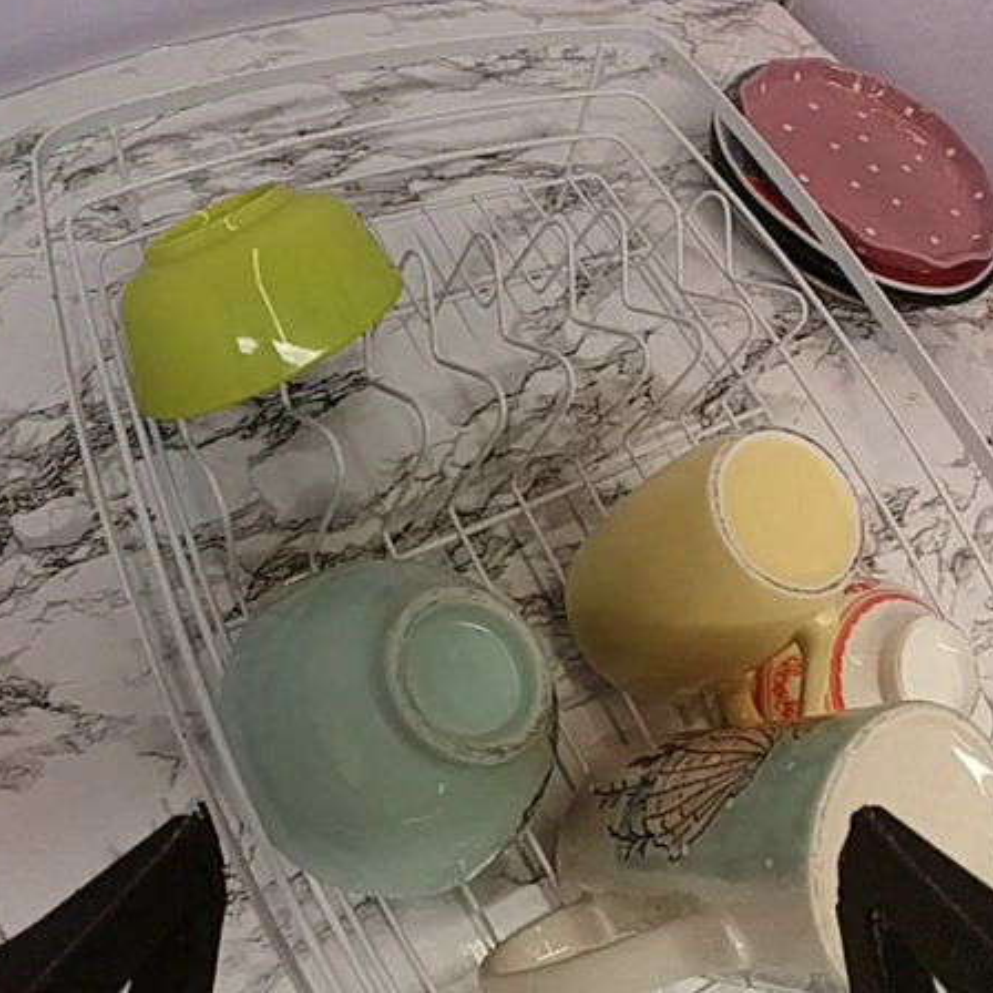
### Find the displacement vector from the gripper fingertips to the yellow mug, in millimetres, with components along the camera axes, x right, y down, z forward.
(55, -29, 111)

